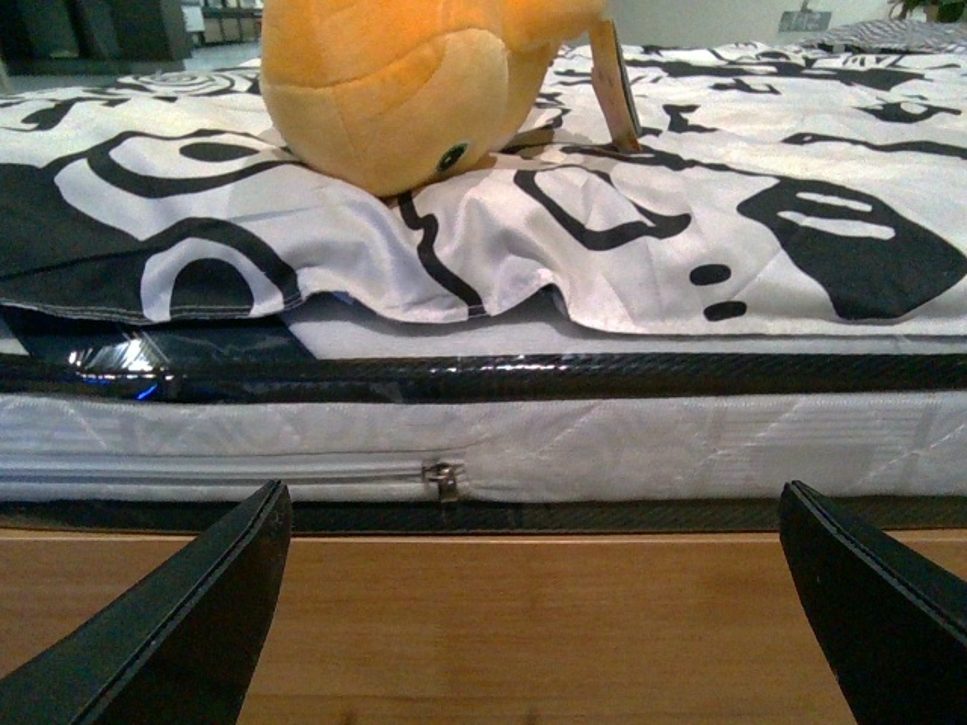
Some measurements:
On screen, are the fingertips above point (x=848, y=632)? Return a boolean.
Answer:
True.
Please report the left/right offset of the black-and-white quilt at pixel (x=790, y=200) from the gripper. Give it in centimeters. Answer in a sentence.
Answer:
Compared with the fingertips, the black-and-white quilt at pixel (x=790, y=200) sits off to the side by 12.6 centimeters to the right.
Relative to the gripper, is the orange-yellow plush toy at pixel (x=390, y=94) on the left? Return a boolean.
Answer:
True
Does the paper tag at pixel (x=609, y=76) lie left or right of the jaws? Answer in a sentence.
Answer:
The paper tag at pixel (x=609, y=76) lies to the gripper's right.
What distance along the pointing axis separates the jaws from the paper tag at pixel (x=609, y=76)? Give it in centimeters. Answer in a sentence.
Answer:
In the pointing direction, the distance still to close between the jaws and the paper tag at pixel (x=609, y=76) is 28.8 centimeters.
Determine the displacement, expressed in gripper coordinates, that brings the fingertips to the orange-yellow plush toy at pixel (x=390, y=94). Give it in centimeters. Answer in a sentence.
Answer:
The TCP reaches the orange-yellow plush toy at pixel (x=390, y=94) after a tool-frame translation of 4.2 centimeters to the left, 4.7 centimeters up and 16.3 centimeters forward.
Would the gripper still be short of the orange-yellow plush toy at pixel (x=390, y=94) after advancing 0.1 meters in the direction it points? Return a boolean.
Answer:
True
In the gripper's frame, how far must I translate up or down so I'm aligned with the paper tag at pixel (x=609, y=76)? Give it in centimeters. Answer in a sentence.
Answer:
The up/down offset of the paper tag at pixel (x=609, y=76) from the tool axis, in the tool frame, is 4.4 centimeters up.
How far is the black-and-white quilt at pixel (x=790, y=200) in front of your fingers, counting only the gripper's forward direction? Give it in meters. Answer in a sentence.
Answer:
In the gripper's forward direction, the gap from the tips to the black-and-white quilt at pixel (x=790, y=200) measures 0.189 meters.
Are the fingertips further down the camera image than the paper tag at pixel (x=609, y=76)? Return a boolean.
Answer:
True.
